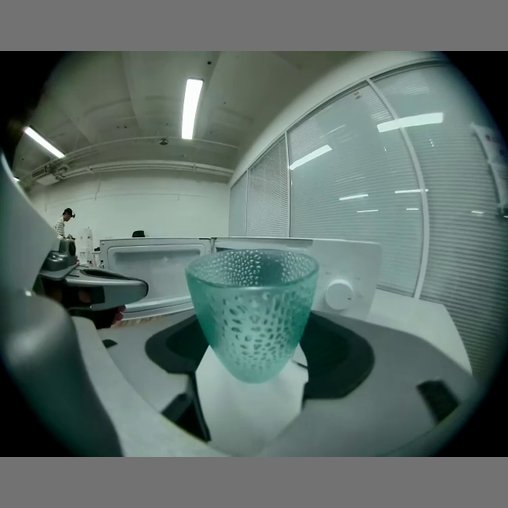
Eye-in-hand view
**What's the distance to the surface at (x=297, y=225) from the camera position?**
~109.4 centimeters.

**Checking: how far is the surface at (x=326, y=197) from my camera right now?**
~81.4 centimeters.

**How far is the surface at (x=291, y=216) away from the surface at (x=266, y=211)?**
~48.6 centimeters.

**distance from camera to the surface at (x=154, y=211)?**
~230.4 centimeters.

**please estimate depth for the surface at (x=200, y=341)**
~6.6 centimeters.

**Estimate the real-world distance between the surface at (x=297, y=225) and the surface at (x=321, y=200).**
~32.1 centimeters.

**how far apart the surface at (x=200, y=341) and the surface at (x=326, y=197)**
~107.9 centimeters.

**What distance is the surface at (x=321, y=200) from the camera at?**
~85.2 centimeters.

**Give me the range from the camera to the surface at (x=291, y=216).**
~115.8 centimeters.

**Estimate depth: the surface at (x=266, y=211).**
~155.1 centimeters.

